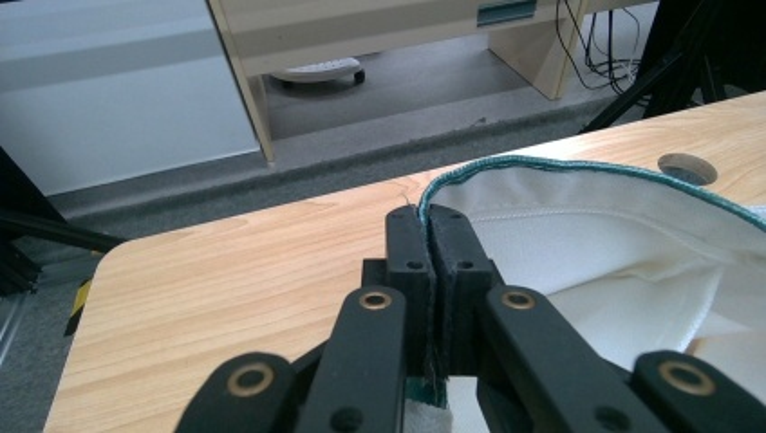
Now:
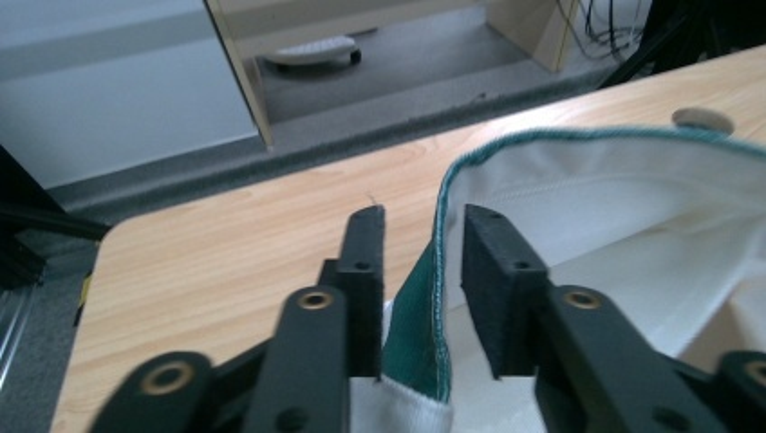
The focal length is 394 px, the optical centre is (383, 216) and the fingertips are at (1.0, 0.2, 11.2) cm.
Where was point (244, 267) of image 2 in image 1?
[236, 296]
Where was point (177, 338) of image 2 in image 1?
[167, 365]
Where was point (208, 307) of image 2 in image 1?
[199, 335]
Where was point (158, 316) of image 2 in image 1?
[148, 343]
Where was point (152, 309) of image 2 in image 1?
[142, 335]
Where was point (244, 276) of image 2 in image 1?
[236, 305]
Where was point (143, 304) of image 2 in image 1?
[134, 329]
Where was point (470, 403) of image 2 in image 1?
out of view
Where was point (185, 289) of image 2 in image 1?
[176, 316]
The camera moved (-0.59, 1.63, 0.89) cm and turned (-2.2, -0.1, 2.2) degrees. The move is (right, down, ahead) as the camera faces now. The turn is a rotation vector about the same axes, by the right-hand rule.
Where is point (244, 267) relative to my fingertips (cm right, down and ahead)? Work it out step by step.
In image 1: (236, 296)
Lens distortion: small
With the camera's turn undone = (236, 296) rotated by (2.2, 0.1, -2.2) degrees = (241, 286)
Disparity in y = 286 - 267 = 19 px
Pixels from centre = 286 - 216 = 70 px
Depth = (focal length · move down - pixels from centre · move ahead) / disparity = (394 · 1.63 - 70 · 0.89) / 19 = (642.22 - 62.3) / 19 = 579.92 / 19 = 30.5 cm
Right of the camera = (x - centre x) · depth / focal length = (244 - 383) · 30.5 / 394 = -10.8 cm
Down from the camera = (y - centre y) · depth / focal length = (267 - 216) · 30.5 / 394 = 3.9 cm
Offset = (right, down, depth) - fingertips = (-10.8, 3.9, 30.5) - (1.0, 0.2, 11.2) = (-11.8, 3.7, 19.3) cm
Between the fingers? no
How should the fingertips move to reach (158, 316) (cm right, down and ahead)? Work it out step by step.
In image 1: (148, 343)
Lens distortion: small
With the camera's turn undone = (148, 343) rotated by (2.2, 0.1, -2.2) degrees = (156, 335)
Disparity in y = 335 - 316 = 19 px
Pixels from centre = 335 - 216 = 119 px
Depth = (focal length · move down - pixels from centre · move ahead) / disparity = (394 · 1.63 - 119 · 0.89) / 19 = (642.22 - 105.91) / 19 = 536.31 / 19 = 28.2 cm
Right of the camera ≈ -16.3 cm
Down from the camera ≈ 7.2 cm
Offset = (right, down, depth) - fingertips = (-16.3, 7.2, 28.2) - (1.0, 0.2, 11.2) = (-17.3, 7.0, 17.0) cm
Between the fingers? no
